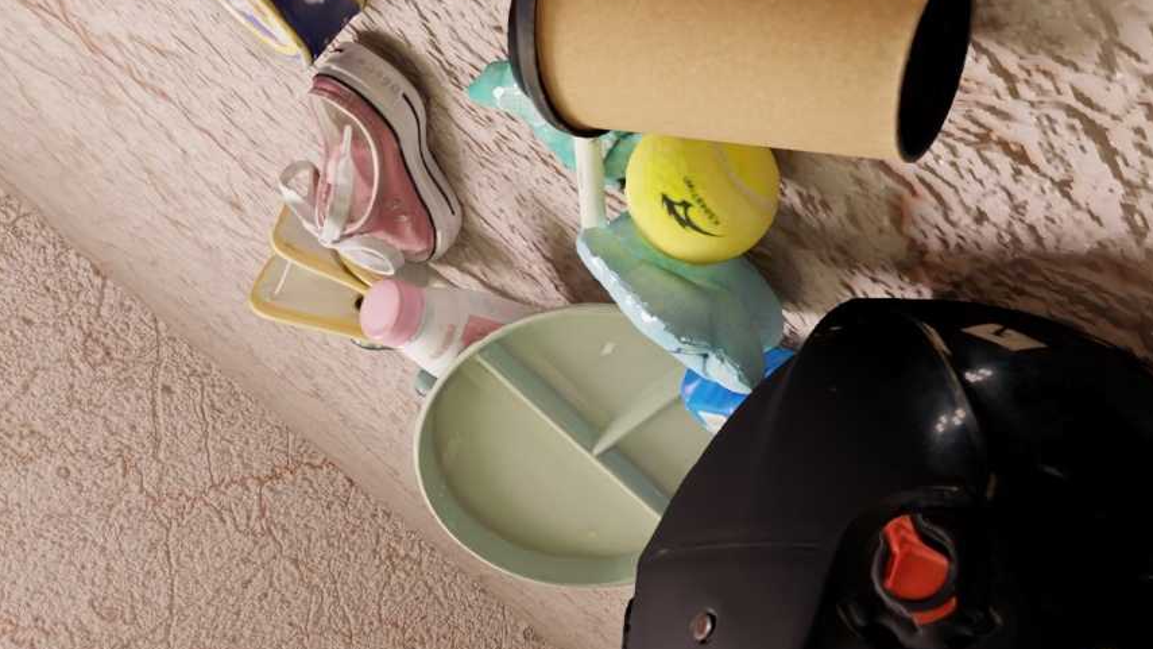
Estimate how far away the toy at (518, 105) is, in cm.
59.2
